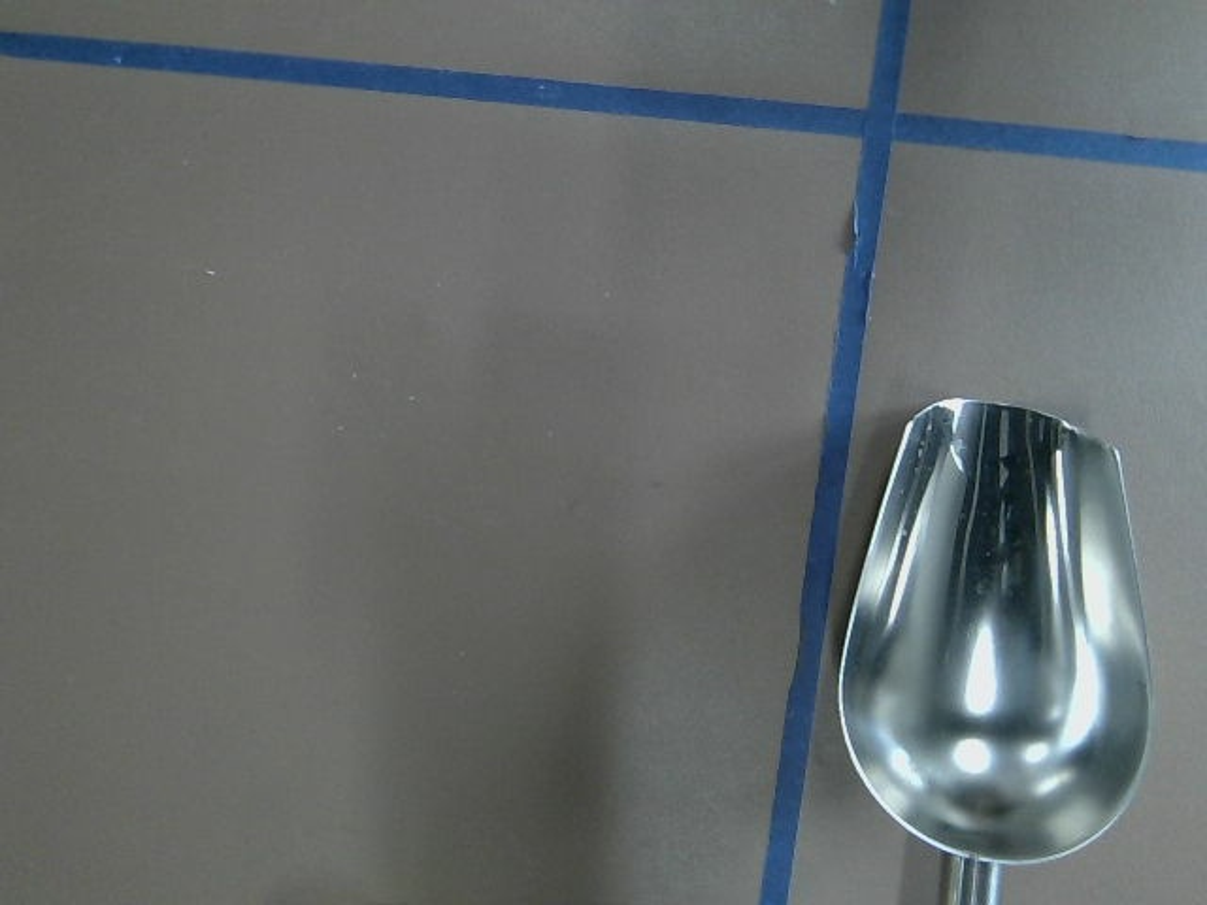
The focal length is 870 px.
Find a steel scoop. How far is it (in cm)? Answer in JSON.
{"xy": [994, 632], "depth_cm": 29.5}
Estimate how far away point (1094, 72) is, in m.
0.30
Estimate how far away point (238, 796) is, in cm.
33.7
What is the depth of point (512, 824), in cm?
32.9
